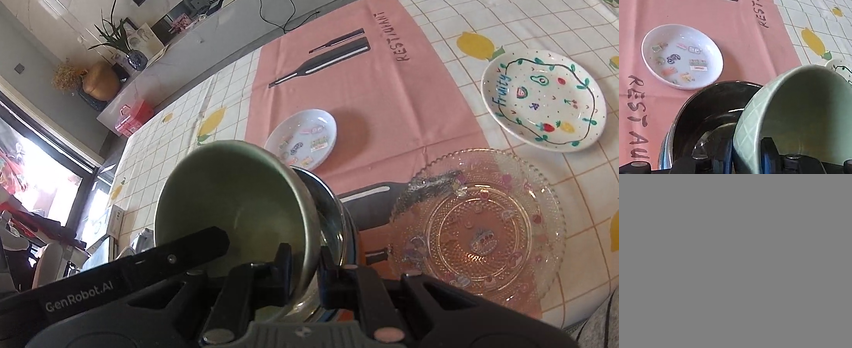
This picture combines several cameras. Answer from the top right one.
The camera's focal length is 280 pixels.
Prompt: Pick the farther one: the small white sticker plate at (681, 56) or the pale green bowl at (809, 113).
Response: the small white sticker plate

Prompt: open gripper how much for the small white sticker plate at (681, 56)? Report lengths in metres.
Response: ~0.099 metres

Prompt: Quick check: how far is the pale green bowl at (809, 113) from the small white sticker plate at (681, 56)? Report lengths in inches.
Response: ~7.7 inches

